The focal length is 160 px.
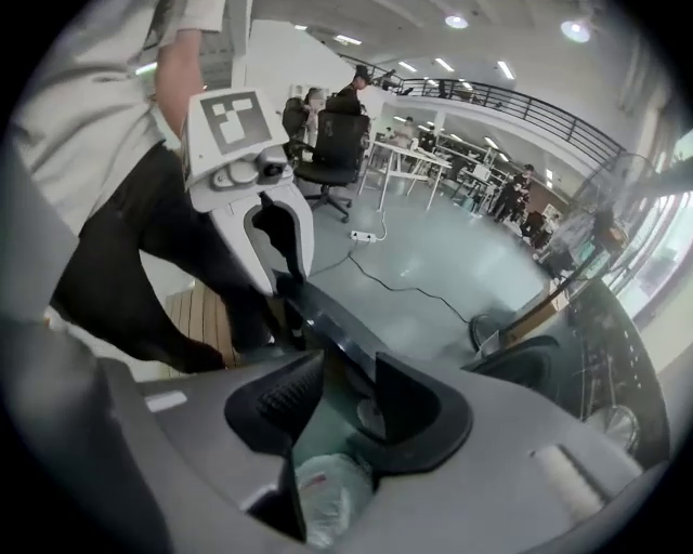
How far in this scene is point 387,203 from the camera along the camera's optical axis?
81.26 inches

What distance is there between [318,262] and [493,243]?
105.69 inches

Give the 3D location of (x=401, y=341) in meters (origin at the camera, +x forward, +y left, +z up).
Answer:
(0.877, -0.299, -0.401)

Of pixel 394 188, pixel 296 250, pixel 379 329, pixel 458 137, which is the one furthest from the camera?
pixel 458 137

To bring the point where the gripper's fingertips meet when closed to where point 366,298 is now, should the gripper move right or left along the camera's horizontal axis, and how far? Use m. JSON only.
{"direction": "right", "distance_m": 0.119}

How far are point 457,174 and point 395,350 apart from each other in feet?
13.410

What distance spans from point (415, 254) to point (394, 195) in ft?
4.544

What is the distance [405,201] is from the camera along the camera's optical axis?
2263 mm

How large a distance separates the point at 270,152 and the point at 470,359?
4.250ft

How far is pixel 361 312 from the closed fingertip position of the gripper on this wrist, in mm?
882

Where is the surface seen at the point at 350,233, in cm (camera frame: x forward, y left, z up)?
(146.3, -1.1, 35.1)

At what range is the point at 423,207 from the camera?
2.284 metres

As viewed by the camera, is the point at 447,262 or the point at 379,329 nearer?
the point at 379,329

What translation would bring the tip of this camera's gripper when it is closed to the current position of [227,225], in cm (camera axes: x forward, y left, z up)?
(1.2, 9.7, 9.3)

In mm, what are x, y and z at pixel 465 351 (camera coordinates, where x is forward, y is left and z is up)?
(872, -753, -516)

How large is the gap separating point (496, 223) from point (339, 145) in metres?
3.804

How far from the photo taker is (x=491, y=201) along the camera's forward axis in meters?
2.986

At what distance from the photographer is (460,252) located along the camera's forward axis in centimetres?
165.4

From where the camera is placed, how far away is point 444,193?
3130mm

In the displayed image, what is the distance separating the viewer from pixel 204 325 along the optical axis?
0.845 metres

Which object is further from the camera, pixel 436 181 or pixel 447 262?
pixel 436 181

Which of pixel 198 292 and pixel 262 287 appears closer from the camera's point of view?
pixel 262 287

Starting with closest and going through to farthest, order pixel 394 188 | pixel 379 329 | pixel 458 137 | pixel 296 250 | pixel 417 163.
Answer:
pixel 296 250 < pixel 379 329 < pixel 417 163 < pixel 394 188 < pixel 458 137

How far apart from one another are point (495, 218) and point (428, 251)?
3303 millimetres

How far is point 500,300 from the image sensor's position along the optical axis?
4.124 feet

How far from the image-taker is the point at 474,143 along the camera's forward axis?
2.962 meters

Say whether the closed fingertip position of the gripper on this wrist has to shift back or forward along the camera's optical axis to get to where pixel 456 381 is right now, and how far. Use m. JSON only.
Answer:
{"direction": "back", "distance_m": 0.053}
